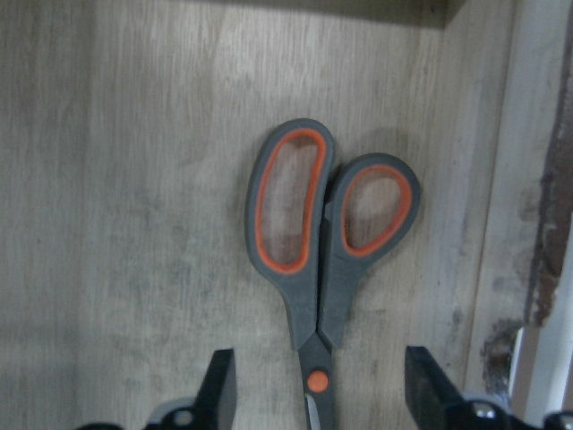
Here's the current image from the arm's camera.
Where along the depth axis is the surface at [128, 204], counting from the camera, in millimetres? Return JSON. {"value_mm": 185}
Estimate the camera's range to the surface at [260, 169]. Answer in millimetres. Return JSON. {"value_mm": 183}
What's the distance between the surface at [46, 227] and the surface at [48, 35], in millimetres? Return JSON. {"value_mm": 82}
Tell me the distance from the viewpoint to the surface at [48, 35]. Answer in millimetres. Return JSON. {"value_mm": 174}
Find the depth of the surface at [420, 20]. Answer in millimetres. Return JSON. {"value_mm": 186}
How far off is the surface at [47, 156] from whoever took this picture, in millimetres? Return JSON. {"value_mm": 180}
